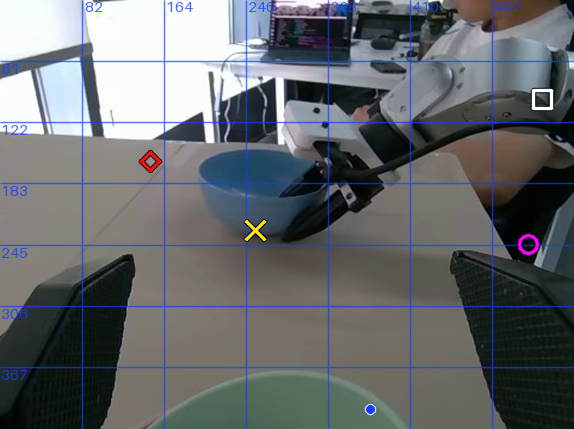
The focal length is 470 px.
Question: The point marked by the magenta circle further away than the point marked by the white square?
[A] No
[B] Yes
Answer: [B]

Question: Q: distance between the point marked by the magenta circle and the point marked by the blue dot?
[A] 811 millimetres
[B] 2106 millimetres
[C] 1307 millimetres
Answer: [A]

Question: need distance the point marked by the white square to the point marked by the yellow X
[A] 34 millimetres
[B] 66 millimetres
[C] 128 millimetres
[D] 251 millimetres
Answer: [D]

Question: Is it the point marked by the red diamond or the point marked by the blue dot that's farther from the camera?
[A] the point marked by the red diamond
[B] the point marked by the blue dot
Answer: [A]

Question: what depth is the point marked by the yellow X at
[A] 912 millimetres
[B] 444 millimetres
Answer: [B]

